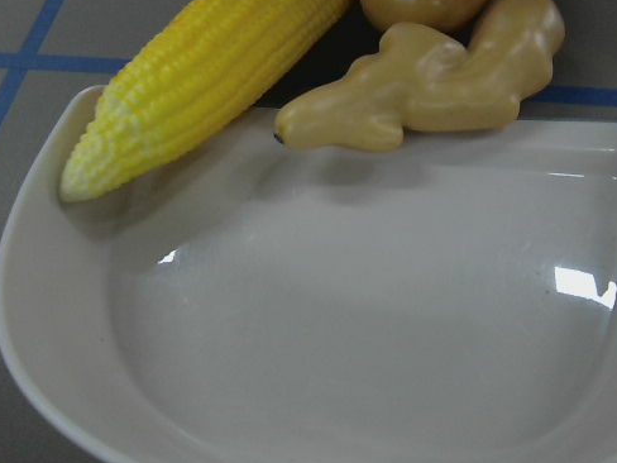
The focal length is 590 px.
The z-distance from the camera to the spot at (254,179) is 0.250 metres.
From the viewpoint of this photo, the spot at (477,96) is 0.223 metres away.
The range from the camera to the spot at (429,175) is 0.241 metres.
